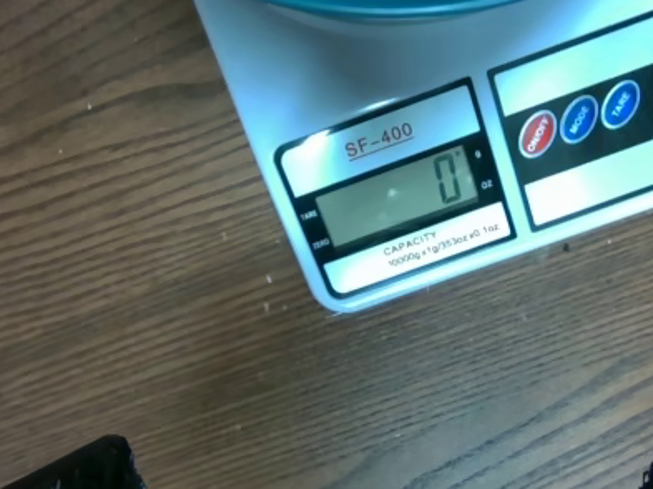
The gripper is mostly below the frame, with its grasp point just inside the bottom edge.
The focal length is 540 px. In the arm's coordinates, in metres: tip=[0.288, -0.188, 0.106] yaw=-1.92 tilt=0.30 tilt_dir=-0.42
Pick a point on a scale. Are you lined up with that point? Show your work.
Scale: at (464, 135)
Going straight down, the gripper lands at: (393, 318)
Gap right in the image ≈ 0.023 m
Gap up in the image ≈ 0.066 m
Image right, in the arm's axes = (cos(yaw), sin(yaw)) = (cos(-1.92), sin(-1.92)) = (-0.342, -0.940)
Image up, in the arm's axes = (-sin(yaw), cos(yaw)) = (0.940, -0.342)
Move = gap right × image right + gap up × image up = 0.023 × (-0.342, -0.940) + 0.066 × (0.940, -0.342) = (0.054, -0.044) m
Target = tip + move = (0.288, -0.188) + (0.054, -0.044) = (0.342, -0.232) m
Length of the move = √(0.054² + (-0.044)²) = 0.070 m
Lined up (within 0.02 m)? 0.070 ≥ 0.02, so no
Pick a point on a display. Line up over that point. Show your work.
Display: at (421, 190)
Going straight down, the gripper lands at: (393, 318)
Gap right in the image ≈ 0.009 m
Gap up in the image ≈ 0.048 m
Image right, in the arm's axes = (cos(yaw), sin(yaw)) = (cos(-1.92), sin(-1.92)) = (-0.342, -0.940)
Image up, in the arm's axes = (-sin(yaw), cos(yaw)) = (0.940, -0.342)
Move = gap right × image right + gap up × image up = 0.009 × (-0.342, -0.940) + 0.048 × (0.940, -0.342) = (0.042, -0.025) m
Target = tip + move = (0.288, -0.188) + (0.042, -0.025) = (0.330, -0.213) m
Length of the move = √(0.042² + (-0.025)²) = 0.049 m
Already lined up (within 0.02 m)? 0.049 ≥ 0.02, so no
